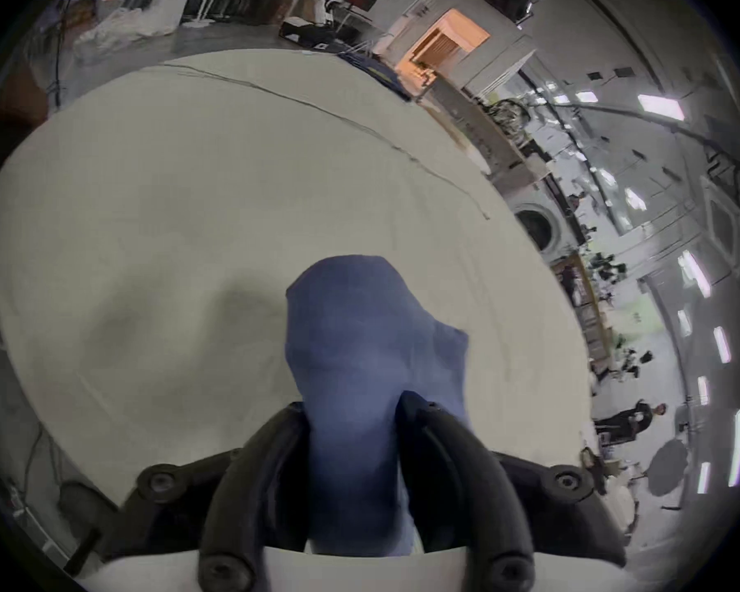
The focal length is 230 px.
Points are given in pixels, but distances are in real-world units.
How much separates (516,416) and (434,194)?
44.3 cm

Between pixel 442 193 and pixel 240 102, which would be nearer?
pixel 240 102

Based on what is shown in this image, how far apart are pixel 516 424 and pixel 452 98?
1.632 meters

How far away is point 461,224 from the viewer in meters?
0.423

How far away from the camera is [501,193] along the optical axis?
130.5 centimetres

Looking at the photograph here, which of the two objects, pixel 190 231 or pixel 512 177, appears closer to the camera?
pixel 190 231

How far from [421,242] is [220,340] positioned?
0.896ft

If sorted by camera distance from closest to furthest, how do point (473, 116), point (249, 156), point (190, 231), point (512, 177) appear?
point (190, 231) → point (249, 156) → point (473, 116) → point (512, 177)

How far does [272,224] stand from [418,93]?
1780mm

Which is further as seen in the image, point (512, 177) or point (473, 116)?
point (512, 177)

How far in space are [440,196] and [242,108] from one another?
14.51 inches

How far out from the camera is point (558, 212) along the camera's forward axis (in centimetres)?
111.9

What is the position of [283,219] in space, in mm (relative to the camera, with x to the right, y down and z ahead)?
(-80, -72, 201)

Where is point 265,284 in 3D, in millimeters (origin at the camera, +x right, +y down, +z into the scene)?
(-82, -8, 171)

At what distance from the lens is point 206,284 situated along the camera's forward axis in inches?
5.61

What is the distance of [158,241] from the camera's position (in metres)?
0.125

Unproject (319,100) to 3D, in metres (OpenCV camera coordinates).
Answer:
(-0.084, -0.336, 0.303)

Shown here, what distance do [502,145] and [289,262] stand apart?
61.99 inches

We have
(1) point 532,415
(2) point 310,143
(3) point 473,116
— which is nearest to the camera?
(2) point 310,143

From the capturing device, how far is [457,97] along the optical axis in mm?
1015

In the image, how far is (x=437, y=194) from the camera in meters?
0.410

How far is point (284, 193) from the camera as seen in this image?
8.26 inches

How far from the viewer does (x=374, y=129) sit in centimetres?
36.4
